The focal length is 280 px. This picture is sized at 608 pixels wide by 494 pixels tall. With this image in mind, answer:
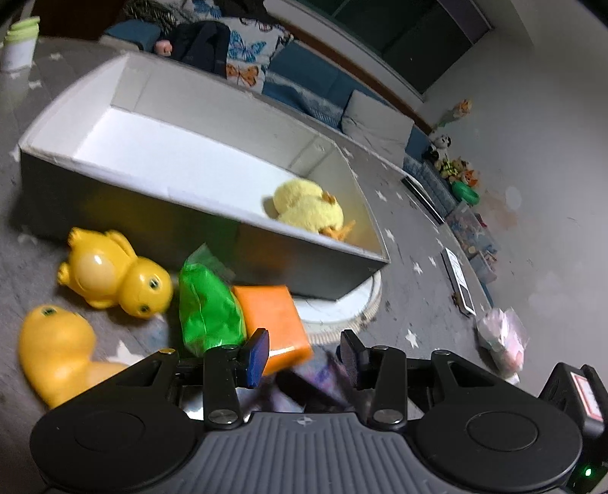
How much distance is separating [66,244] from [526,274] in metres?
2.339

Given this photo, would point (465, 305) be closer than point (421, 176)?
Yes

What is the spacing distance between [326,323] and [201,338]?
137mm

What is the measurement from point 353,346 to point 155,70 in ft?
1.001

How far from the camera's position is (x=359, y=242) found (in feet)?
0.876

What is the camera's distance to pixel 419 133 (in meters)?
2.158

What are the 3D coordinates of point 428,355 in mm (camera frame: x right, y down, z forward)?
(154, 110, 320)

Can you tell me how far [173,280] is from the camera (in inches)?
7.22

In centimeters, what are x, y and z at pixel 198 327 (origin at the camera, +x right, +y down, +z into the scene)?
(-5.7, 3.1, 13.9)

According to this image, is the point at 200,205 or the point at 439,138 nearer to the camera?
the point at 200,205

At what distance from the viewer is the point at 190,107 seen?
254 millimetres

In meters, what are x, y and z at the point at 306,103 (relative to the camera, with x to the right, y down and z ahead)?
(0.002, -1.095, 1.658)

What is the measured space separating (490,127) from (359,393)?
8.888ft

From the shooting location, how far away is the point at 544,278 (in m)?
1.506

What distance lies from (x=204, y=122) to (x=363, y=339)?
0.951ft

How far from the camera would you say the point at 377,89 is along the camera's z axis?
2.095m

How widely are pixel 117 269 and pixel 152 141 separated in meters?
0.176

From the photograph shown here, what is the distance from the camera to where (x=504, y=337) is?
395 mm

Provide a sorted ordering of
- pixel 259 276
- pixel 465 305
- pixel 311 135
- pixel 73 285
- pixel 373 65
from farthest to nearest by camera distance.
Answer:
pixel 373 65 > pixel 465 305 > pixel 311 135 > pixel 259 276 > pixel 73 285

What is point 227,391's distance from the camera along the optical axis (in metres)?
0.073

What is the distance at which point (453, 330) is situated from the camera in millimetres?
400

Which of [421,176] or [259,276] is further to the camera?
[421,176]

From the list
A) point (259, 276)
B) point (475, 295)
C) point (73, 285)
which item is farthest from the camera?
point (475, 295)
